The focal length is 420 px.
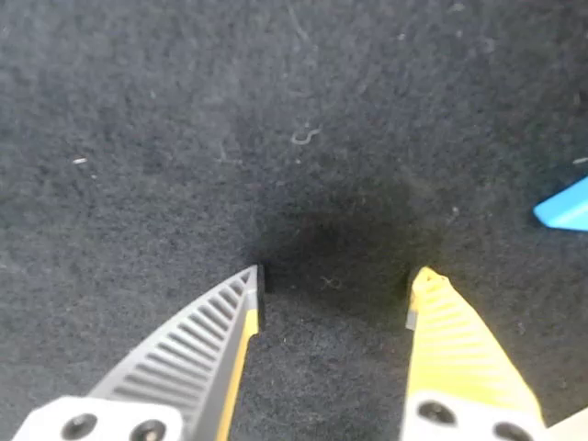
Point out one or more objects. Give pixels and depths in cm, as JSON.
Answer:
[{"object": "light blue triangle", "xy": [566, 207], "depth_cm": 9.1}]

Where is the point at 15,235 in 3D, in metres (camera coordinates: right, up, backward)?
(-0.070, -0.005, -0.110)

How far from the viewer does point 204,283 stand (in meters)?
0.116

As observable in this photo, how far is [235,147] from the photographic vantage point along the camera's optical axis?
93 millimetres

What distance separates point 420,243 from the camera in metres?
0.105

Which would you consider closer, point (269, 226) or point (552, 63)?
point (552, 63)

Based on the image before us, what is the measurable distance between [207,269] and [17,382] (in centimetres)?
9.1

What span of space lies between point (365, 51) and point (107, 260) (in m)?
0.083

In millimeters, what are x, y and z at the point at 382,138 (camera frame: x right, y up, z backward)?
(21, 17, -90)

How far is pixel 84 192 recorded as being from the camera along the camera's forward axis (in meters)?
0.101

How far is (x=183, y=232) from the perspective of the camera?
0.107m

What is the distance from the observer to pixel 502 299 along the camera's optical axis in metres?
0.114

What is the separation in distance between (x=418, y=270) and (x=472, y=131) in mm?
37

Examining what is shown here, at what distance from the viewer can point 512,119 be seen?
87mm

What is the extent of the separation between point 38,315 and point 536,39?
0.145 metres

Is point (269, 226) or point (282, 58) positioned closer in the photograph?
point (282, 58)

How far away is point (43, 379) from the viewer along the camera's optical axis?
0.144 metres
